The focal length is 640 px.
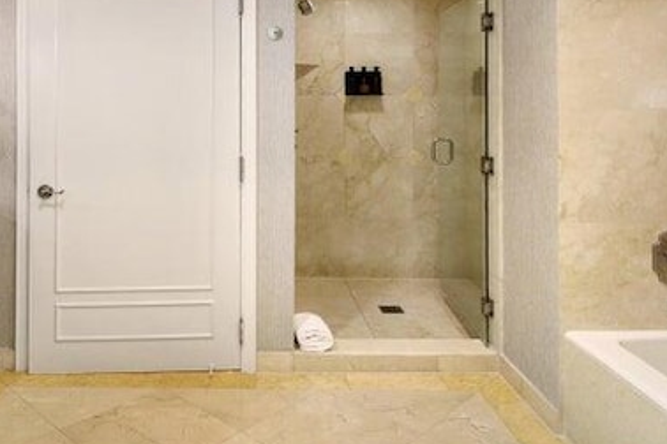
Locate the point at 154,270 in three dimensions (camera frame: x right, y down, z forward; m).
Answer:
(-0.89, 0.24, 3.11)

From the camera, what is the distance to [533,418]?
2808 mm

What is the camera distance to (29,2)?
9.62ft

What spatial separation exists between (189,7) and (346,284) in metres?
2.46

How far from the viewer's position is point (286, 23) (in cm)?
312

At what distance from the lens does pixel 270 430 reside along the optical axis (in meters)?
2.55

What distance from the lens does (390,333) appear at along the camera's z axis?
12.0ft

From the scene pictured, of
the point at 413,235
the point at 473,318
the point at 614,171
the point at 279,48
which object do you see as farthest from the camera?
the point at 413,235

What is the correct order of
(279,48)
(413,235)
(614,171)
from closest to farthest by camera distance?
(614,171)
(279,48)
(413,235)

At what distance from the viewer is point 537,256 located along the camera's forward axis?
2.85 metres

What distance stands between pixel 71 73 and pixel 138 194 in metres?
0.66

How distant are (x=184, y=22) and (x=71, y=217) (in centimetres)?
110

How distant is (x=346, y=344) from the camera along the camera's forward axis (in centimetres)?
339

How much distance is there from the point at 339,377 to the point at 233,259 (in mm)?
785

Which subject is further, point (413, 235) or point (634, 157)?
point (413, 235)

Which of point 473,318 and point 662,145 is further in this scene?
point 473,318

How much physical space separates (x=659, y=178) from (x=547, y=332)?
0.76 metres

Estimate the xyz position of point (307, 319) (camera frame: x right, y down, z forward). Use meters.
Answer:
(-0.14, 0.53, 3.41)

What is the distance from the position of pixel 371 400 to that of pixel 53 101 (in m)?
2.06

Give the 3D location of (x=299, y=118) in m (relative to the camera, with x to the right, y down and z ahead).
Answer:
(-0.27, -0.78, 4.83)

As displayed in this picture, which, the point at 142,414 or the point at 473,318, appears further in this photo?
the point at 473,318

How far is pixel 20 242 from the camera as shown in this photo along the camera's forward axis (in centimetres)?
299

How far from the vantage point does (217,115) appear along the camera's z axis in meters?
3.09
